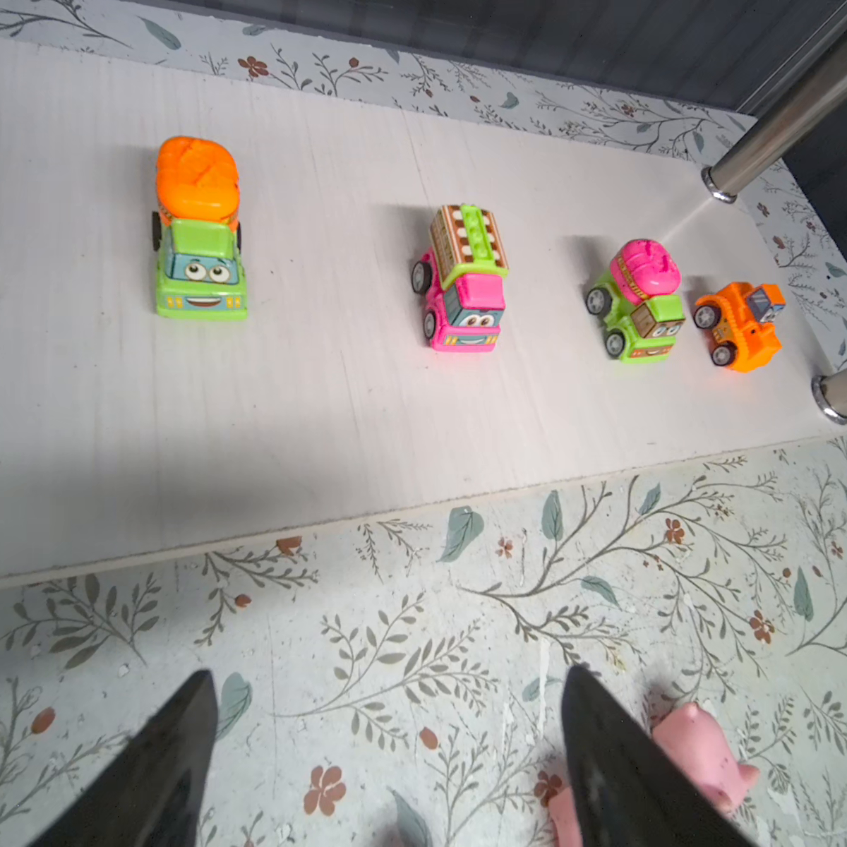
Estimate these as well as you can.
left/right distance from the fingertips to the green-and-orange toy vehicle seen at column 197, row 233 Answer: 5.9 cm left
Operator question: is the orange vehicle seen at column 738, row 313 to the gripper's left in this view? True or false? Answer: False
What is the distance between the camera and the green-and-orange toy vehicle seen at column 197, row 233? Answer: 15.1 cm
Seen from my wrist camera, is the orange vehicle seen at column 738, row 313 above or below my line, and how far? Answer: 2.3 cm up
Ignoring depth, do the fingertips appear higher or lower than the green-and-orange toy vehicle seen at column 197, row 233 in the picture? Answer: Lower
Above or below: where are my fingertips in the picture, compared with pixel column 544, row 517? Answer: Below
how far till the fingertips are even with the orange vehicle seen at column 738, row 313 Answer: 19.0 cm
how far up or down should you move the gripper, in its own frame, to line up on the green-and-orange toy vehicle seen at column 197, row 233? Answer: 7.0 cm up
